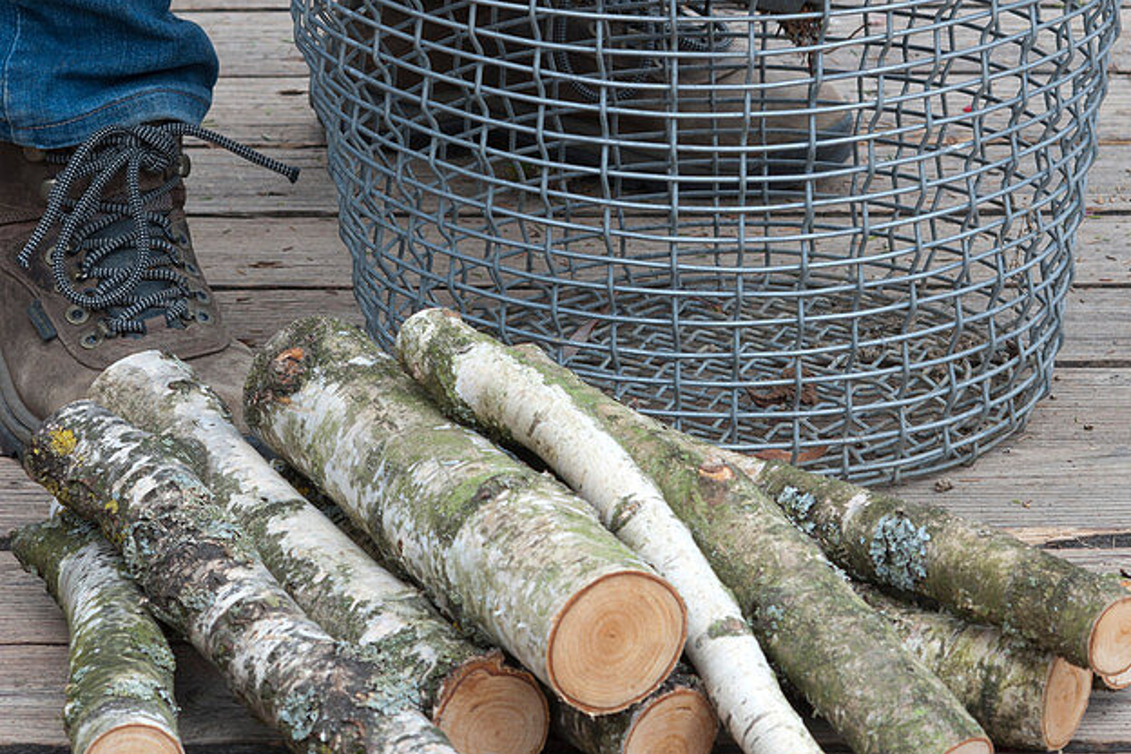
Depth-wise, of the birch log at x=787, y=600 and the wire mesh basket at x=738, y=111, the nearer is the birch log.
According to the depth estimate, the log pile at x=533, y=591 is 3.9ft from the camera.
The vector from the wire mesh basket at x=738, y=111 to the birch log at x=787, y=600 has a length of 1.0ft.
